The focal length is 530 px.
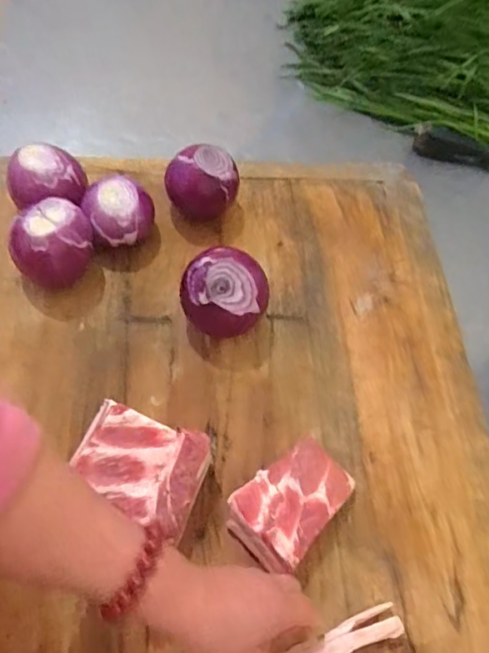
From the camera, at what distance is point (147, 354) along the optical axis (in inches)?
22.65

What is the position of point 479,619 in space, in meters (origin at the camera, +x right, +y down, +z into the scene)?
(0.211, 0.265, 0.478)

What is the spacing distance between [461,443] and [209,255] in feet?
1.074

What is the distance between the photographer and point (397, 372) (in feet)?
1.956

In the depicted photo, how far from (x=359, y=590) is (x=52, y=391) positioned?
35.6 cm

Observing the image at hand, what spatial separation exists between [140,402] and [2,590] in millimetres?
210

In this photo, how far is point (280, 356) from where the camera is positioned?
0.592 metres

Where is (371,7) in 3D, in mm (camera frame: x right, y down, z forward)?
(205, -518, 897)

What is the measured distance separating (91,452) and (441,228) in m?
0.646

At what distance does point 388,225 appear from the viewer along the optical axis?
701 mm

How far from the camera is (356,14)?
90.0 centimetres

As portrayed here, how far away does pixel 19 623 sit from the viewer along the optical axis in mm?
427

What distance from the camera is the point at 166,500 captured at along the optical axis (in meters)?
0.454

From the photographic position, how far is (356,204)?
712 millimetres

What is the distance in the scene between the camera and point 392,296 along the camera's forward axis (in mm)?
637

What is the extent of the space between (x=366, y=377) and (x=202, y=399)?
18.1 cm

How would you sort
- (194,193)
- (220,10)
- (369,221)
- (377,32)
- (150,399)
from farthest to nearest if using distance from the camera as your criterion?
1. (220,10)
2. (377,32)
3. (369,221)
4. (194,193)
5. (150,399)

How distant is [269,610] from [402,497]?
0.209 meters

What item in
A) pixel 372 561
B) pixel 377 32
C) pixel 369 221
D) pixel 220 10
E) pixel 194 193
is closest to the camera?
pixel 372 561

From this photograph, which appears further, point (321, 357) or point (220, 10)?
point (220, 10)

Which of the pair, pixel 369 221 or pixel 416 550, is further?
pixel 369 221

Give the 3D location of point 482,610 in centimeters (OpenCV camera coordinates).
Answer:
(21.5, 25.8, 48.2)
